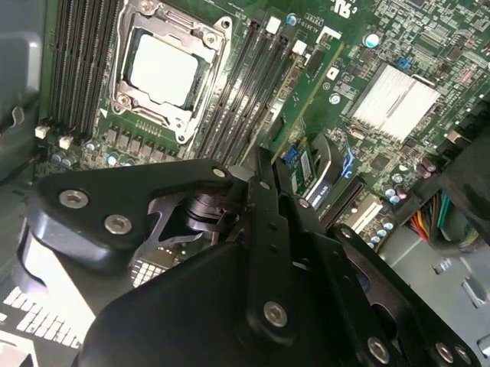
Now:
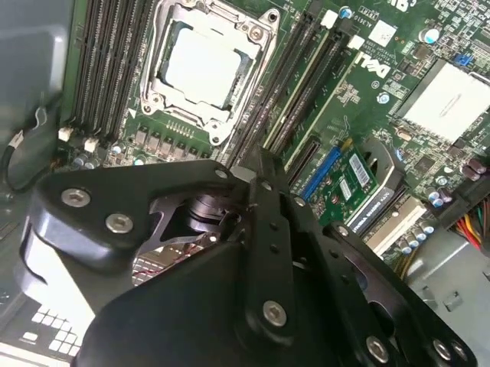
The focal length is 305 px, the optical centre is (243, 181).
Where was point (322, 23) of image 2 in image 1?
[267, 29]
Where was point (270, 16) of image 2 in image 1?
[224, 23]
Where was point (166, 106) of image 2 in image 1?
[133, 106]
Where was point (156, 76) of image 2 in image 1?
[123, 79]
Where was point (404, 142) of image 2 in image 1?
[358, 141]
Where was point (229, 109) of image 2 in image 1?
[191, 109]
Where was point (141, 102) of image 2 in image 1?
[111, 102]
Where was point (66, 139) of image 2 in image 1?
[42, 137]
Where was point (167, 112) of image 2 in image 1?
[134, 111]
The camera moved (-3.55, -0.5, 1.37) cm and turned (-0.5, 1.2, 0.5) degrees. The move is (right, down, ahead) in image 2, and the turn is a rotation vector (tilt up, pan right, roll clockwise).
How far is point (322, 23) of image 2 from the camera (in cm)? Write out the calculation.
Match in image 1: (267, 29)
Lens distortion: small
With the camera's turn undone = (267, 29) rotated by (0.5, -1.2, -0.5) degrees = (259, 26)
Shift in x = 259 − 322 = -63 px
Pixels from centre = 259 − 243 = 16 px
Depth = (focal length × move right − pixels from centre × move ahead) / shift = (305 × (-3.55) − 16 × 1.37) / (-63) = (-1082.75 − 21.92) / (-63) = -1104.67 / (-63) = 17.5 cm
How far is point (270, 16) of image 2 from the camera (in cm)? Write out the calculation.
Match in image 1: (224, 23)
Lens distortion: small
With the camera's turn undone = (224, 23) rotated by (0.5, -1.2, -0.5) degrees = (216, 20)
Shift in x = 216 − 270 = -54 px
Pixels from centre = 216 − 243 = -27 px
Depth = (focal length × move right − pixels from centre × move ahead) / shift = (305 × (-3.55) − (-27) × 1.37) / (-54) = (-1082.75 − (-36.99)) / (-54) = -1045.76 / (-54) = 19.4 cm
